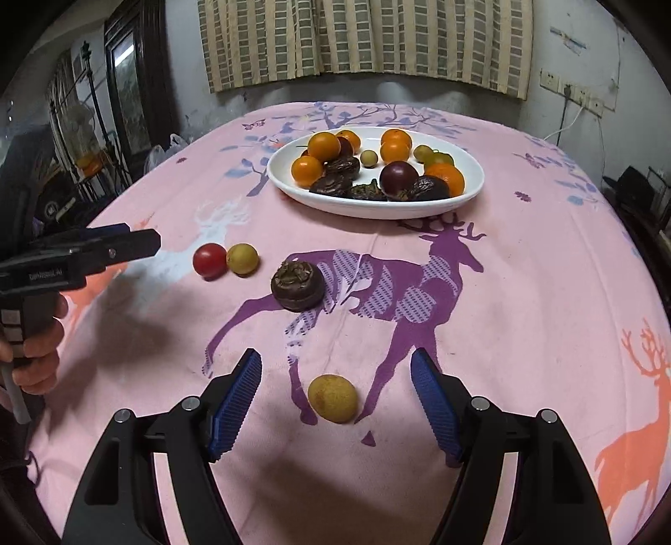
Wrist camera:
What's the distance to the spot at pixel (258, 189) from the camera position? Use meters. 0.299
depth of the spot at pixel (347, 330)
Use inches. 6.5
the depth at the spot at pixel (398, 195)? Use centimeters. 23.3
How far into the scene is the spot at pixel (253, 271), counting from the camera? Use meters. 0.207
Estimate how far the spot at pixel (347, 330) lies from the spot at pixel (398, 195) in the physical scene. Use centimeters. 14.3
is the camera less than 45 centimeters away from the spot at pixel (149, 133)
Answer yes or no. No
